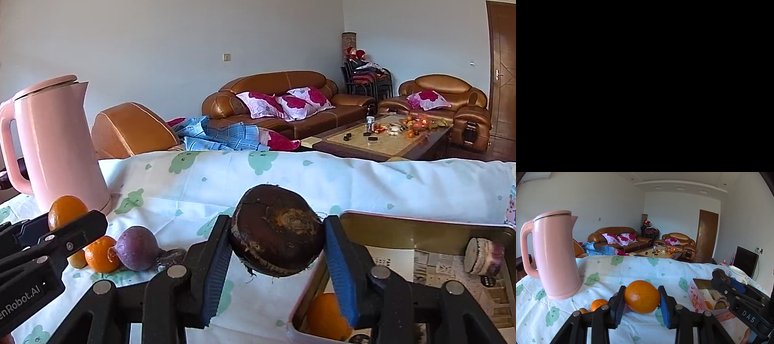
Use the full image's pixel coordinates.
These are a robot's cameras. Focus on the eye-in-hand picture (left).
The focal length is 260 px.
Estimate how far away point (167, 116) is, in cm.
248.4
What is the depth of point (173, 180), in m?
0.382
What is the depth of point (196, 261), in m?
0.082
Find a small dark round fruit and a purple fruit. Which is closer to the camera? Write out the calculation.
Small dark round fruit: at (276, 230), depth ~ 10.2 cm
Purple fruit: at (136, 246), depth ~ 22.4 cm
Depths: 10.2 < 22.4
Answer: small dark round fruit
